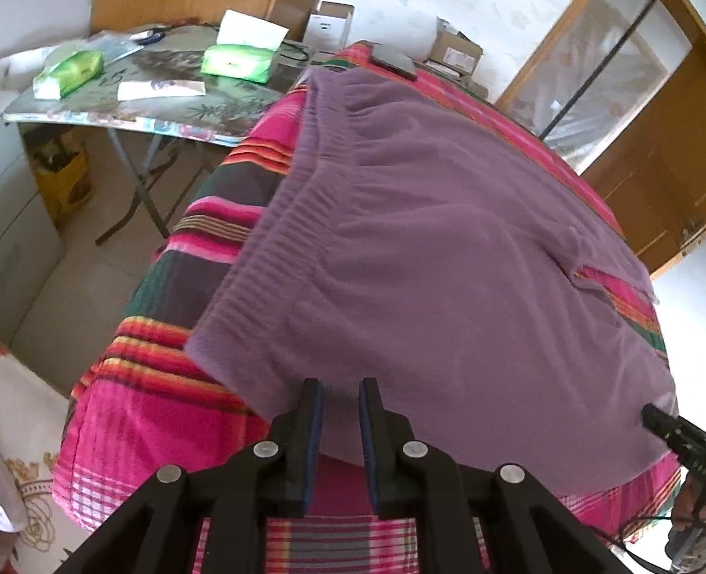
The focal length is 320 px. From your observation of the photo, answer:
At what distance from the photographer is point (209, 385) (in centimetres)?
11.1

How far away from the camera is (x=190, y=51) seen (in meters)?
0.50

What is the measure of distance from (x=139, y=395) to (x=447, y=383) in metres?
0.14

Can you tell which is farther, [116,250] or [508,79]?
[508,79]

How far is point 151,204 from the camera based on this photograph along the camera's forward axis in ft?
2.20

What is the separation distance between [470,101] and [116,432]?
0.65 meters

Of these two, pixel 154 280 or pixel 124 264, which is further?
pixel 124 264

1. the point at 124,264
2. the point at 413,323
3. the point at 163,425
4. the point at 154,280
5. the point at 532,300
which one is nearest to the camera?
the point at 163,425

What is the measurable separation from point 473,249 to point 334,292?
0.11 metres

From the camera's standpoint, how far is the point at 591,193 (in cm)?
59.2

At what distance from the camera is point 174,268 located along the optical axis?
129 millimetres

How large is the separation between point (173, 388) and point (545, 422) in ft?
0.67

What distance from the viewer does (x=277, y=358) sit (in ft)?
0.39

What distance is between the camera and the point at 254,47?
1.461ft

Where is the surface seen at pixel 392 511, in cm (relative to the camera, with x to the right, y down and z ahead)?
(1.0, 5.4, 6.3)

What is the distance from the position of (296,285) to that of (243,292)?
0.02m

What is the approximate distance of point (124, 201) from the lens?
0.85 metres

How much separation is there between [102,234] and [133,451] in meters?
1.01

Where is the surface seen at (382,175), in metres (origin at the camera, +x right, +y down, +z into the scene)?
(0.020, -0.075, 0.202)

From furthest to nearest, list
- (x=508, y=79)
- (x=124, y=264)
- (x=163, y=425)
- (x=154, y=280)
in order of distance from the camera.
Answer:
(x=508, y=79) > (x=124, y=264) > (x=154, y=280) > (x=163, y=425)

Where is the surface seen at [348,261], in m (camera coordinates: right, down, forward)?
(-0.002, -0.012, 0.156)

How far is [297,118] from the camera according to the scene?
0.22 metres

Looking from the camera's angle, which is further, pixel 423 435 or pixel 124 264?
pixel 124 264
